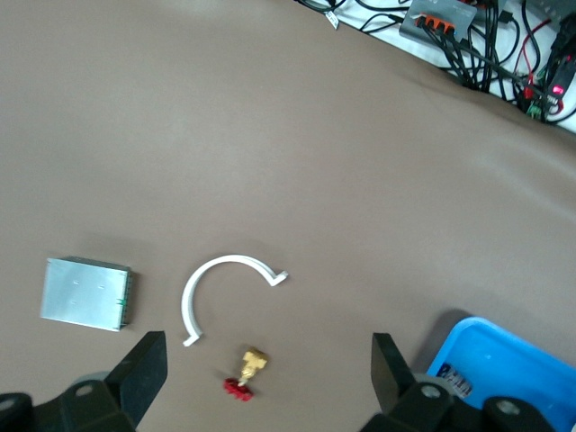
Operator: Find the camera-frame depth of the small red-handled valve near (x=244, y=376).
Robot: 21.5 inches or so.
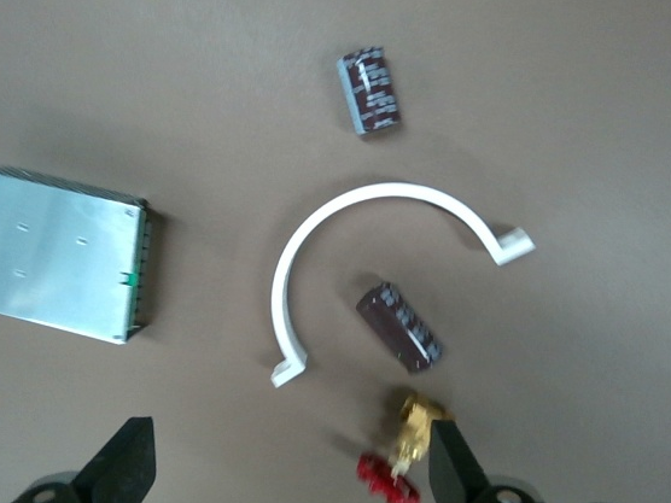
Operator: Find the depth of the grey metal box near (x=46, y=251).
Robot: 12.0 inches or so.
